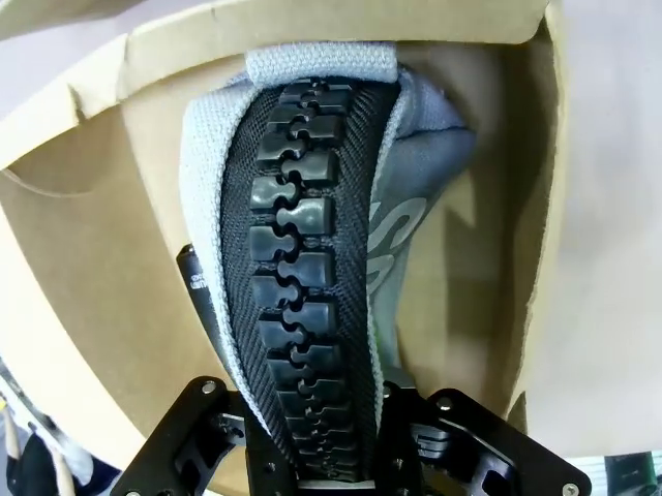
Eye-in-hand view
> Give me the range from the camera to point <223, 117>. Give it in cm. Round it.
7 centimeters from the camera.
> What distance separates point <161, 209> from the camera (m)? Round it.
I'd estimate 0.19 meters.
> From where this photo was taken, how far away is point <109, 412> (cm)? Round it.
18 centimeters from the camera.
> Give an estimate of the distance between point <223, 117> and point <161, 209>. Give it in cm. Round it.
Roughly 14 centimeters in a straight line.
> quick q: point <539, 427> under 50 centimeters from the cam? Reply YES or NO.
YES
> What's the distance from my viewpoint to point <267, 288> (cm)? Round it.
The camera is 7 centimeters from point <267, 288>.
